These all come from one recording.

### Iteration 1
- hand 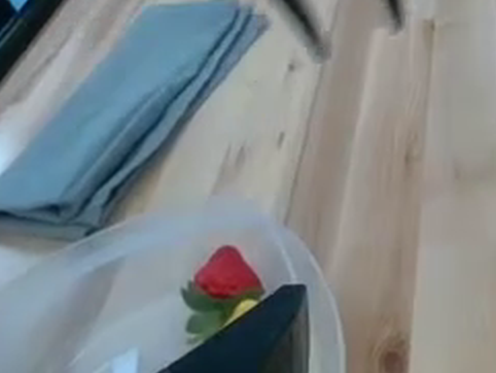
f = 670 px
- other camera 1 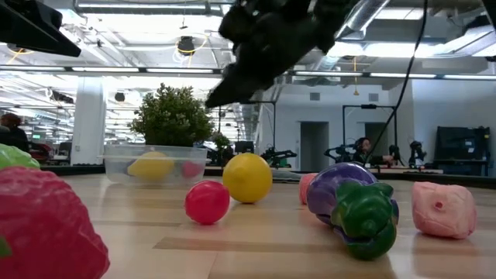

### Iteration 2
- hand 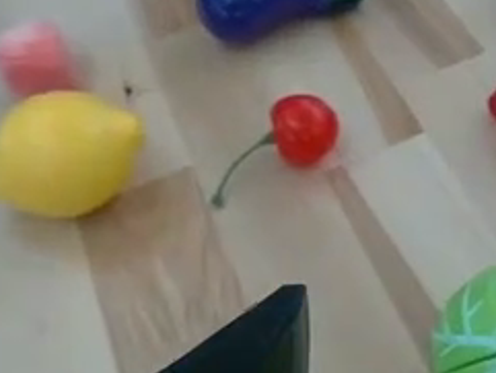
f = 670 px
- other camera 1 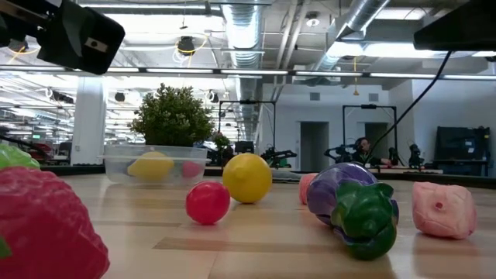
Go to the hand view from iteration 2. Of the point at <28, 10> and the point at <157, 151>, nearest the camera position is the point at <157, 151>.
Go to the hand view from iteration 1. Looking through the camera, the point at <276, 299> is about 9.9 centimetres away.
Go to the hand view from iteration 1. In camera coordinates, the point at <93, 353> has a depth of 36.4 centimetres.
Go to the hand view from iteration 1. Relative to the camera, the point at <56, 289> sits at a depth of 41.3 centimetres.
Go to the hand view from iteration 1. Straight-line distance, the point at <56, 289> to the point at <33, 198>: 6.3 centimetres.
